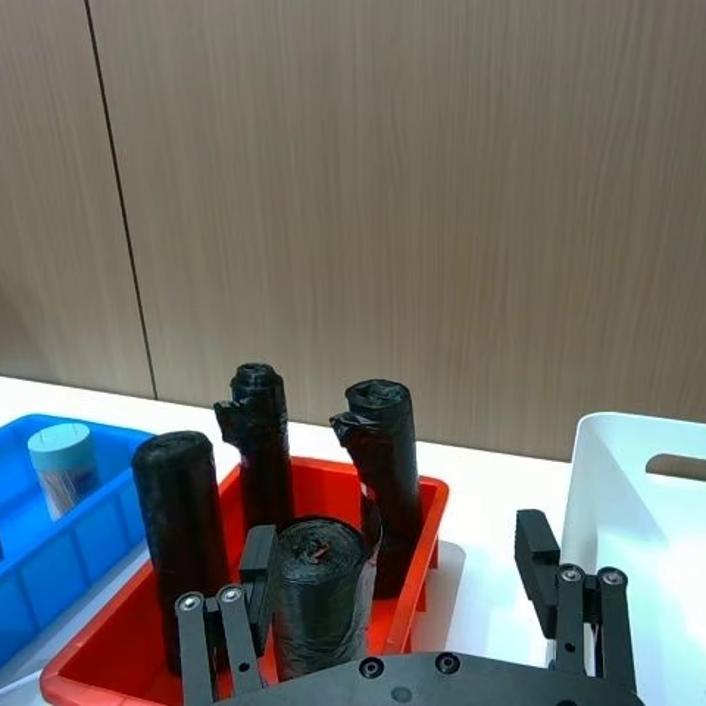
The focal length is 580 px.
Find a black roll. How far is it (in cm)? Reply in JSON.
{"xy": [172, 466], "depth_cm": 31.8}
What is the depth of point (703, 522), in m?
0.466
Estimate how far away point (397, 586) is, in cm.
43.1
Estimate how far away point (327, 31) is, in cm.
53.7
